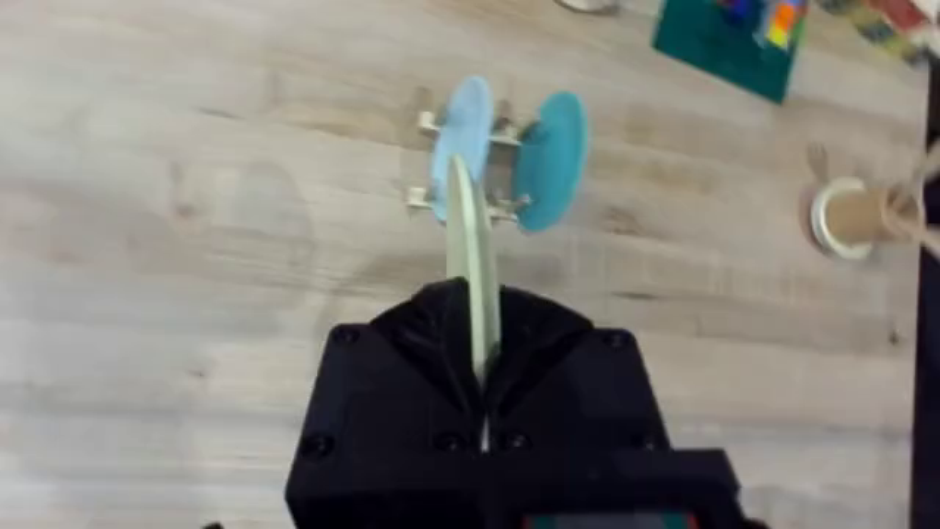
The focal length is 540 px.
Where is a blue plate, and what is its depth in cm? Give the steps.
Position in the image: (552, 152)
Edge pixels: (532, 229), (568, 93)
Span in the image = √((568 − 532)² + (229 − 93)²) = 141 px
Actual span ≈ 11.0 cm
Distance from the camera = focal length × actual span ÷ span in the image = 540 × 11.0 ÷ 141 = 42.1 cm
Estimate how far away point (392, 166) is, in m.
0.47
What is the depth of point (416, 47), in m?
0.48
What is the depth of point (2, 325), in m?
0.40
